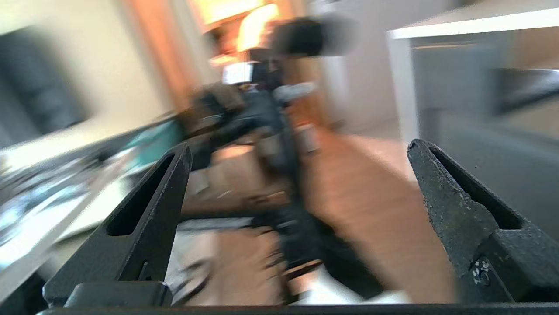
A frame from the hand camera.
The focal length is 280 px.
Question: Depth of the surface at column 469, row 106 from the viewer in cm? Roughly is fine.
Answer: 91

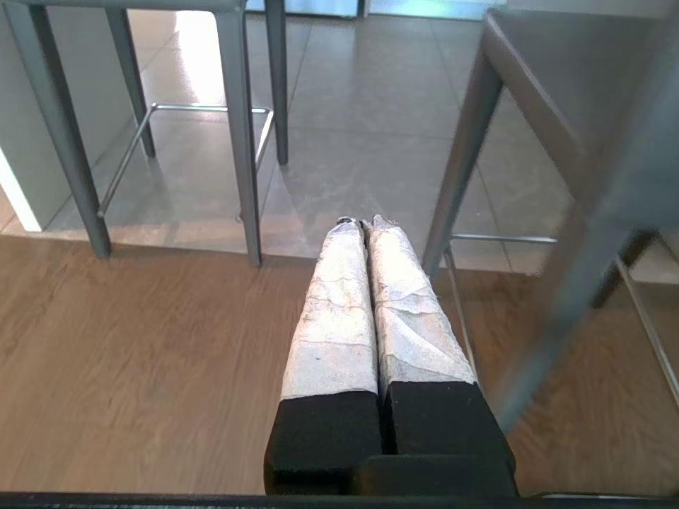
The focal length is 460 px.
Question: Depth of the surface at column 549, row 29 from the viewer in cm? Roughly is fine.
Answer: 57

